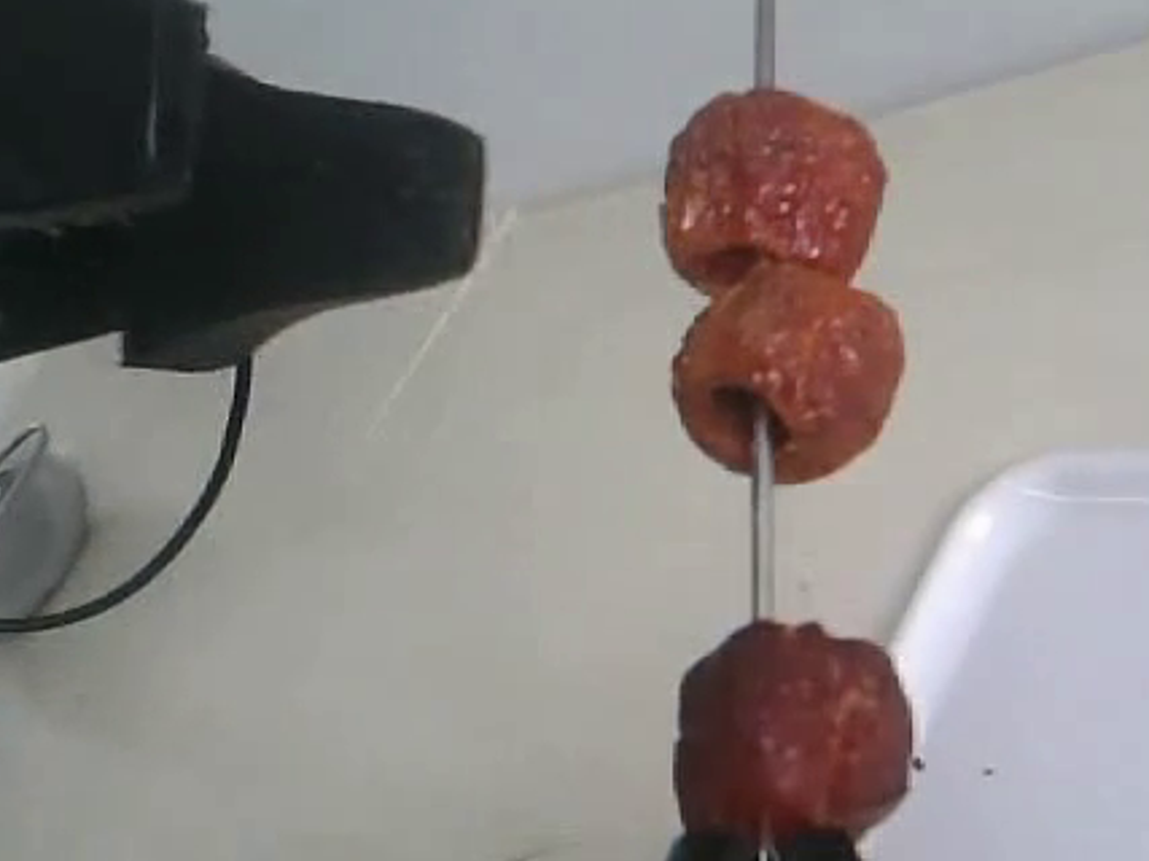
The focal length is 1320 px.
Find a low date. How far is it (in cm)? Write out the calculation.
Location: (795, 730)
Edges: (793, 625), (793, 835)
Apparent size = 835 - 625 = 210 px
Physical size ≈ 1.8 cm
Depth = focal length · physical size / apparent size = 1320 · 1.8 / 210 = 11.3 cm
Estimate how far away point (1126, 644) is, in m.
0.326
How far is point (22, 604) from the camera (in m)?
1.146
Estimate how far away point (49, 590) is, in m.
1.160
